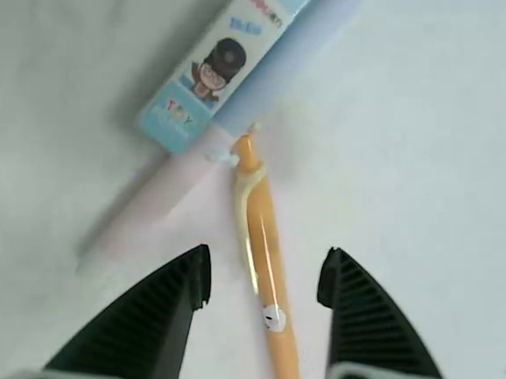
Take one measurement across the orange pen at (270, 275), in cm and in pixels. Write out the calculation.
Real size ~ 1.4 cm
Edges: (251, 279), (284, 273)
Size in the image = sqrt((284 - 251)**2 + (279 - 273)**2) = 34 px
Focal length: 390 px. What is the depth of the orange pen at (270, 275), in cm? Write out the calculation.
Depth = focal length * real size / size in the image = 390 * 1.4 / 34 = 16.1 cm
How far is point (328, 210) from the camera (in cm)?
15.7
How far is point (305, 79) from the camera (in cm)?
13.8
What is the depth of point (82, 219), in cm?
14.5
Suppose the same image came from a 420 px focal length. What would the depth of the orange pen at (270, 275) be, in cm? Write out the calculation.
Depth = focal length * real size / size in the image = 420 * 1.4 / 34 = 17.3 cm
